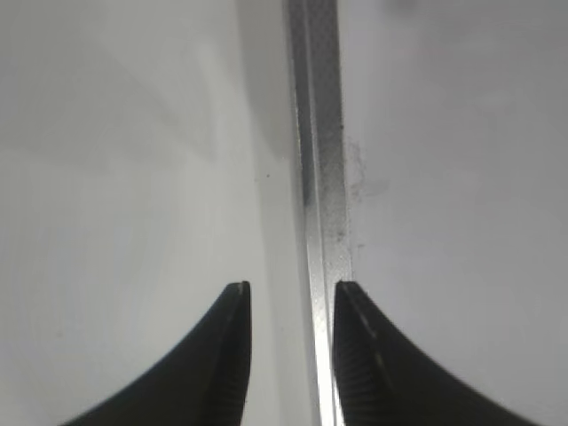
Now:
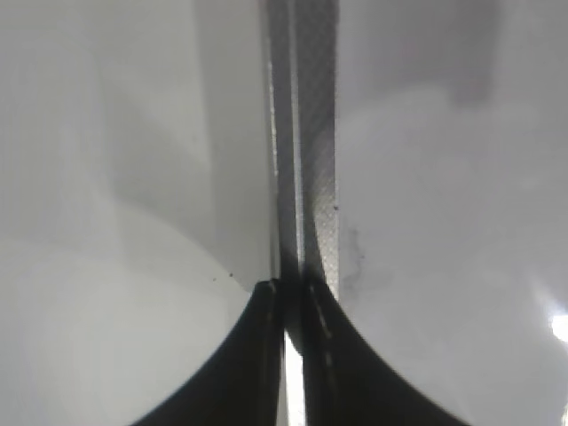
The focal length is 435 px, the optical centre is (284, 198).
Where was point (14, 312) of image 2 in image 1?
[104, 212]
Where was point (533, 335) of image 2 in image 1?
[509, 242]
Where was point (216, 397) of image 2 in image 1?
on the gripper
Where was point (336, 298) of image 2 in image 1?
[345, 203]
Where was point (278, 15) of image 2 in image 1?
out of view
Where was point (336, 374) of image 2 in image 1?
on the gripper
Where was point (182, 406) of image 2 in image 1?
on the gripper
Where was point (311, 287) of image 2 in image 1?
on the gripper
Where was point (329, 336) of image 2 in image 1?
on the gripper
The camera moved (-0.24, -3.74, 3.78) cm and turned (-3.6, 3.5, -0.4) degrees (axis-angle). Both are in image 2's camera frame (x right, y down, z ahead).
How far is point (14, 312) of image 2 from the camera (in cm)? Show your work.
Same point in image 1: (104, 212)
Lens distortion: small
Corrected for the turn = (104, 212) rotated by (3.6, -3.5, 0.4) degrees = (72, 183)
Disparity in y = 183 − 312 = -129 px
Pixels from centre = 183 − 198 = -15 px
Depth = (focal length × move down − pixels from centre × move ahead) ÷ disparity = (435 × (-3.74) − (-15) × 3.78) ÷ (-129) = (-1626.9 − (-56.7)) ÷ (-129) = -1570.2 ÷ (-129) = 12.2 cm
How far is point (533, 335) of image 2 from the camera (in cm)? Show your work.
Same point in image 1: (509, 242)
Lens distortion: small
Corrected for the turn = (509, 242) rotated by (3.6, -3.5, 0.4) degrees = (475, 215)
Disparity in y = 215 − 335 = -120 px
Pixels from centre = 215 − 198 = 17 px
Depth = (focal length × move down − pixels from centre × move ahead) ÷ disparity = (435 × (-3.74) − 17 × 3.78) ÷ (-120) = (-1626.9 − 64.26) ÷ (-120) = -1691.16 ÷ (-120) = 14.1 cm
